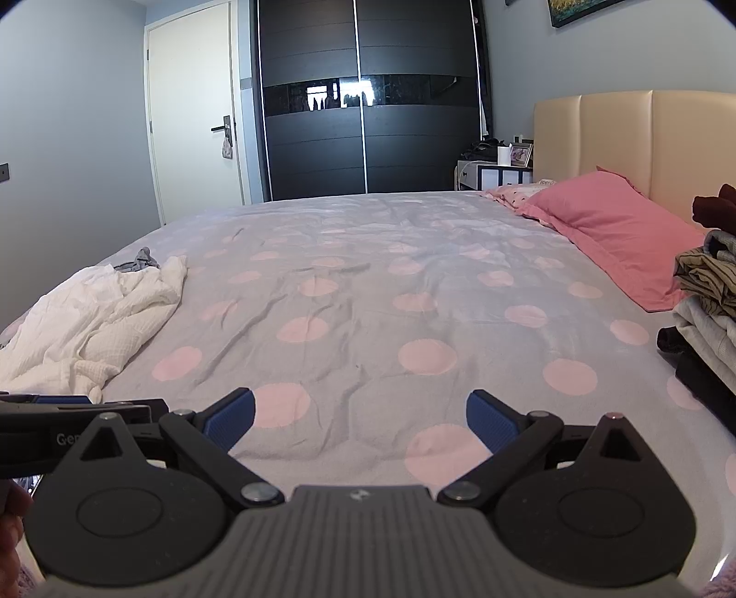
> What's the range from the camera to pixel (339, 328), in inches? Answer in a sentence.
The distance between the lens and pixel (339, 328) is 19 inches.
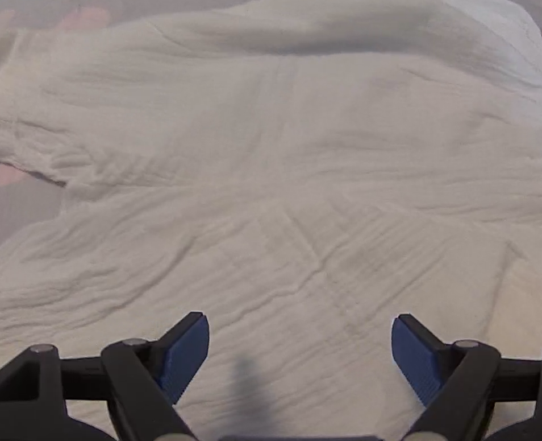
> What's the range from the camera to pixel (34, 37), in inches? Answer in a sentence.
The distance between the lens and pixel (34, 37) is 15 inches.
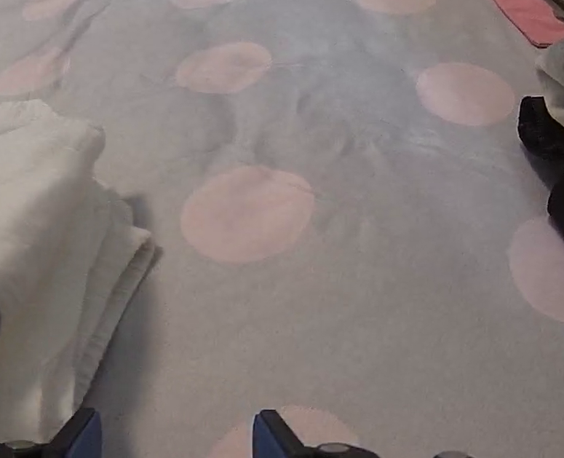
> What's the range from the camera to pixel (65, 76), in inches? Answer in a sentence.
The distance between the lens and pixel (65, 76) is 16 inches.
